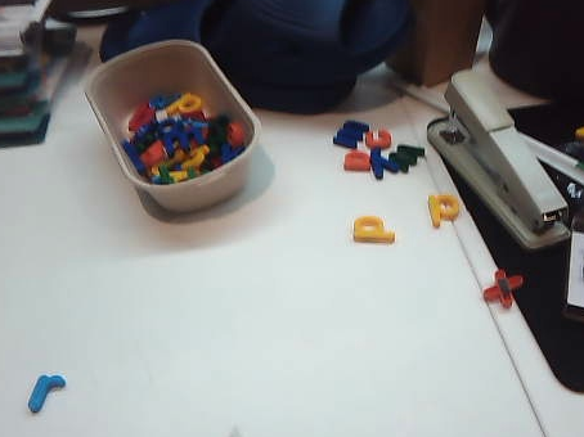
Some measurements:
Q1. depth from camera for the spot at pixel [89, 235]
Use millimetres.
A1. 473

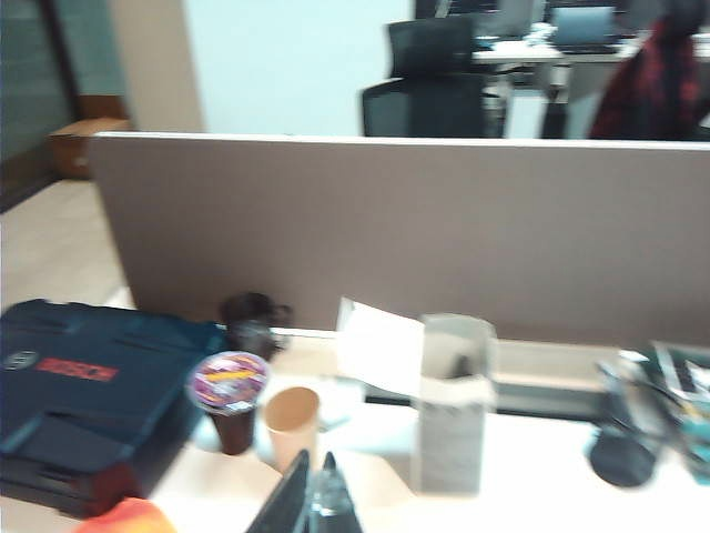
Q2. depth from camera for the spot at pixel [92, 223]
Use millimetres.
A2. 3359

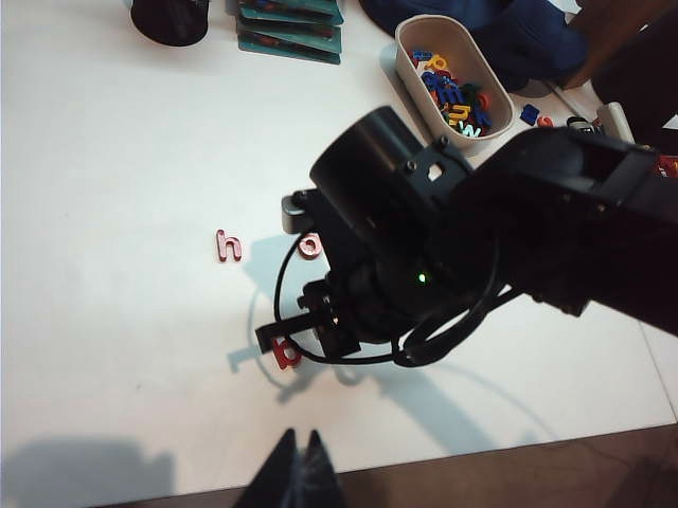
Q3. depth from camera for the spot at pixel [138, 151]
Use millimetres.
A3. 479

